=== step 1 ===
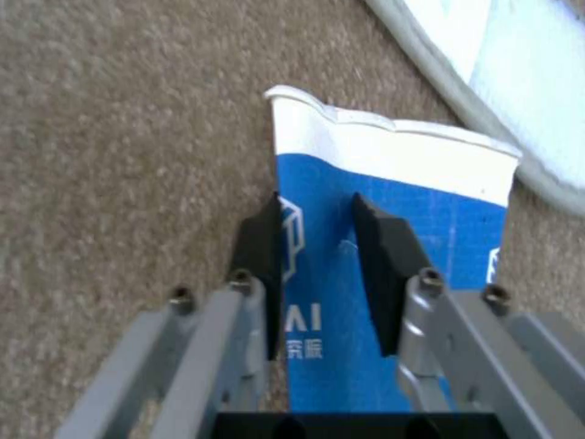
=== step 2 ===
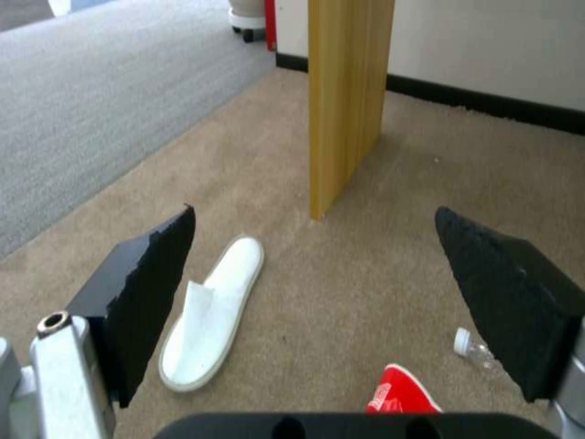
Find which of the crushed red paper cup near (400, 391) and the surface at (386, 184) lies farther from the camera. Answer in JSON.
{"result": "surface at (386, 184)"}
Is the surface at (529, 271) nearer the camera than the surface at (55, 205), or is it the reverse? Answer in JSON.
{"result": "surface at (529, 271)"}
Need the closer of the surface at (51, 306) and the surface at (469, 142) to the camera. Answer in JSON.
{"result": "surface at (51, 306)"}
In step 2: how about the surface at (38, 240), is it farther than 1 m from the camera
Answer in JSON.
{"result": false}
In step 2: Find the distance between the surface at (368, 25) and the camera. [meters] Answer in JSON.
{"result_m": 0.647}
